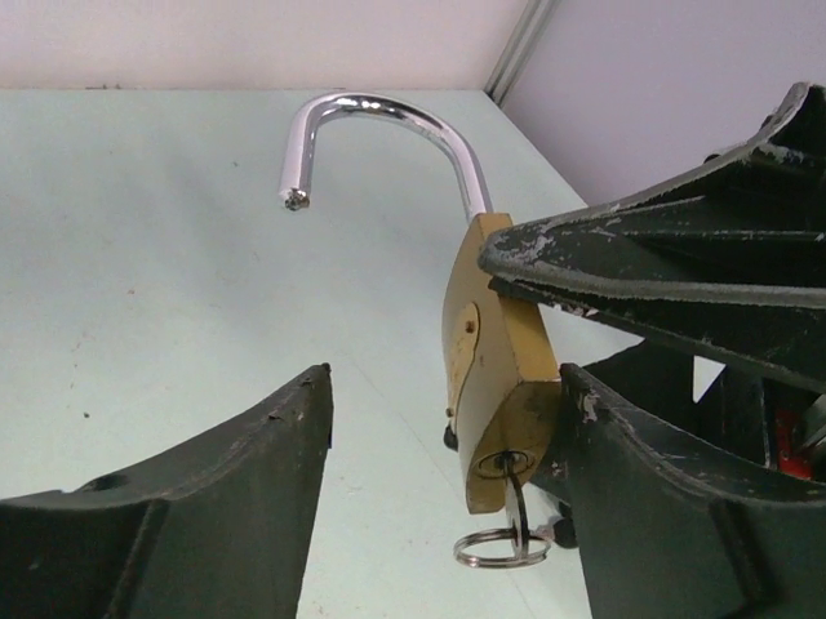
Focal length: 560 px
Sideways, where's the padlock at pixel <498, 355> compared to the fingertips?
Right 12 millimetres.
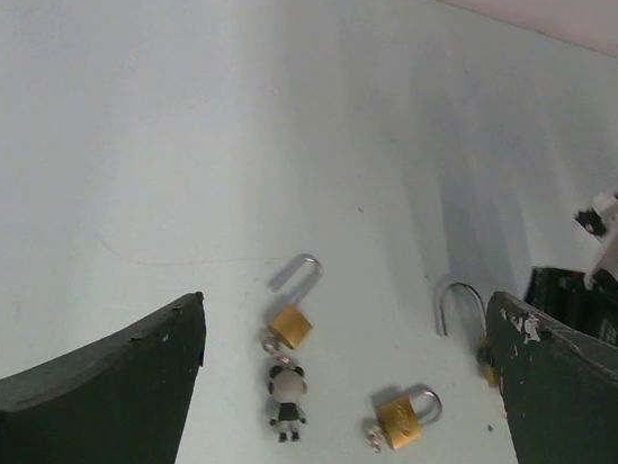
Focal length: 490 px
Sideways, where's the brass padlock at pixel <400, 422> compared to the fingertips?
Right 45 millimetres.
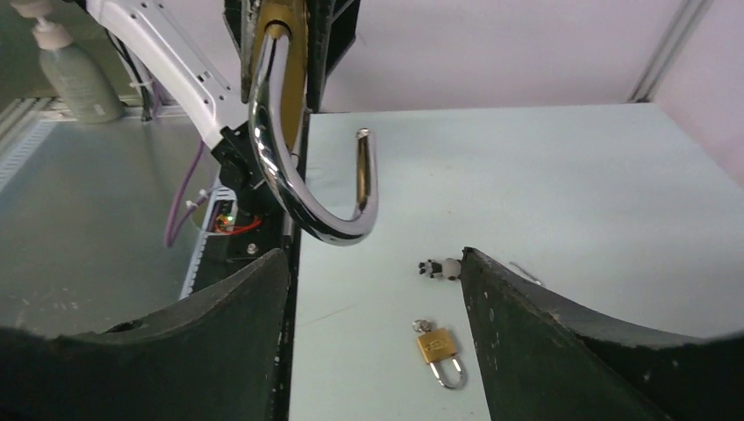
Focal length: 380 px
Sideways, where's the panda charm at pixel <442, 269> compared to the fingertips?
Right 87 millimetres.
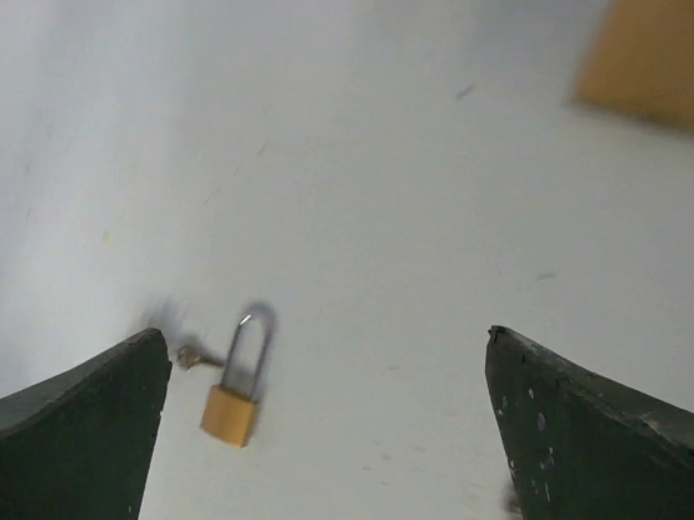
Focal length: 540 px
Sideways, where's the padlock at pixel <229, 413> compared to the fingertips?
Left 54 millimetres.
